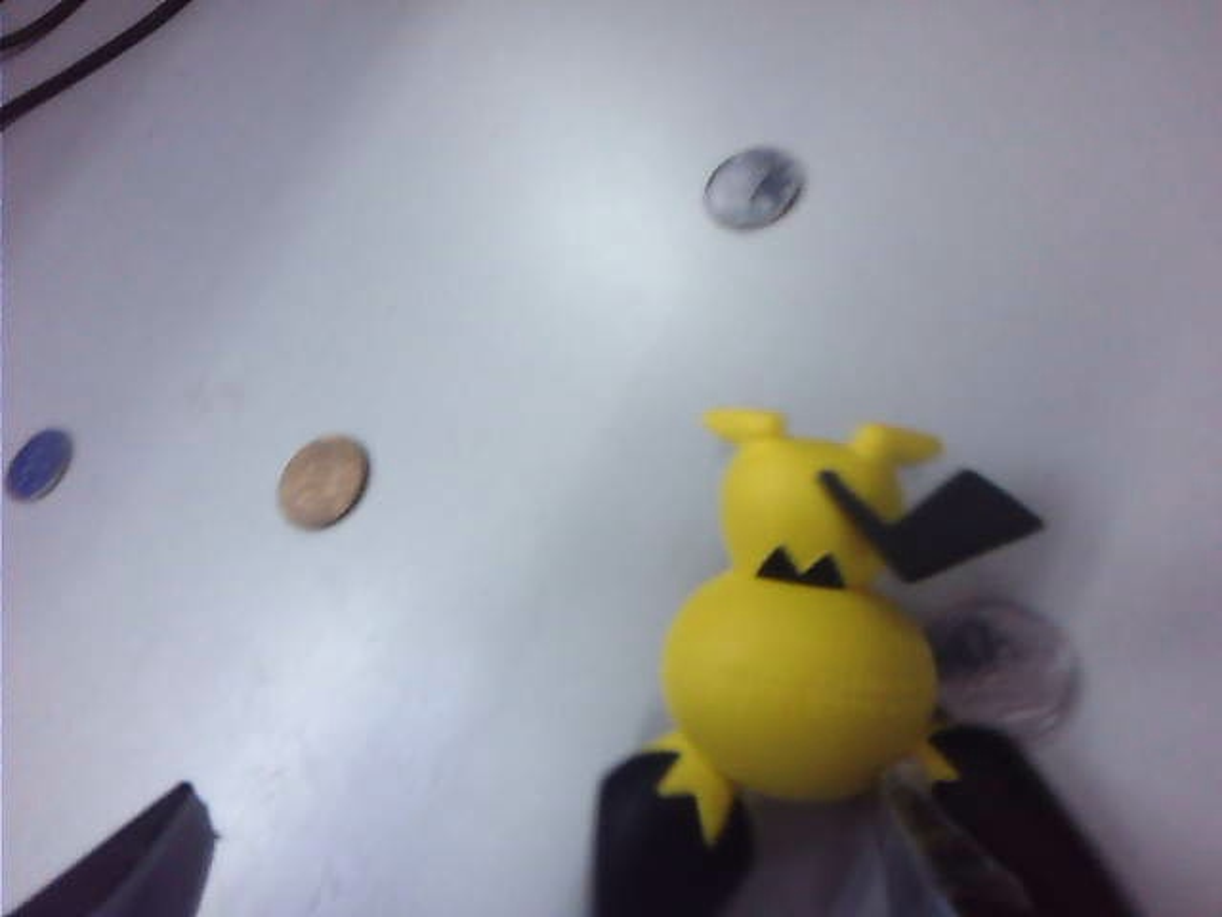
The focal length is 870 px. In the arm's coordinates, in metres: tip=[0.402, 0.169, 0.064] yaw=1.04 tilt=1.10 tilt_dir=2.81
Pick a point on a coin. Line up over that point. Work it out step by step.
Coin: at (325, 478)
Where the gripper would land: (625, 822)
Error right in the image ≈ -0.068 m
Error up in the image ≈ 0.067 m
Image right, in the arm's axes = (cos(yaw), sin(yaw)) = (cos(1.04), sin(1.04)) = (0.506, 0.862)
Image up, in the arm's axes = (-sin(yaw), cos(yaw)) = (-0.862, 0.506)
Move = error right · image right + error up · image up = -0.068 · (0.506, 0.862) + 0.067 · (-0.862, 0.506) = (-0.092, -0.025) m
Target = tip + move = (0.402, 0.169) + (-0.092, -0.025) = (0.310, 0.144) m
Length of the move = √((-0.092)² + (-0.025)²) = 0.095 m
Lined up before the move (within 0.02 m)? 0.095 ≥ 0.02, so no
